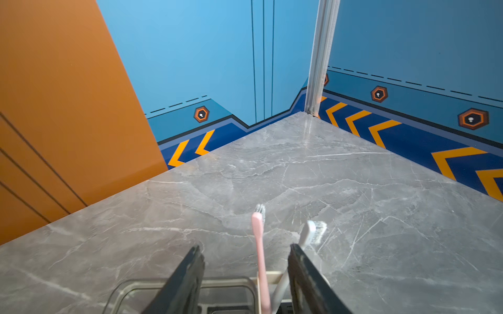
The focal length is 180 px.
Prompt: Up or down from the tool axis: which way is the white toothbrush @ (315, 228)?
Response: It's down.

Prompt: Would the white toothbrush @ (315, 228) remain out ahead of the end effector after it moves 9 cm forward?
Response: no

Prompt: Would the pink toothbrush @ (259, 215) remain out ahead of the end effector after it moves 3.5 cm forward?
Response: yes

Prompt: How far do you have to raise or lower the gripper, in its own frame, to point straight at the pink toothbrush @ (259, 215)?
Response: It's 3 cm down.

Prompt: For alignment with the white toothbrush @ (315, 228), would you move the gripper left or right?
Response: The answer is right.

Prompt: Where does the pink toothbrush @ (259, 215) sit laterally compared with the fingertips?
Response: About 1 cm to the right.

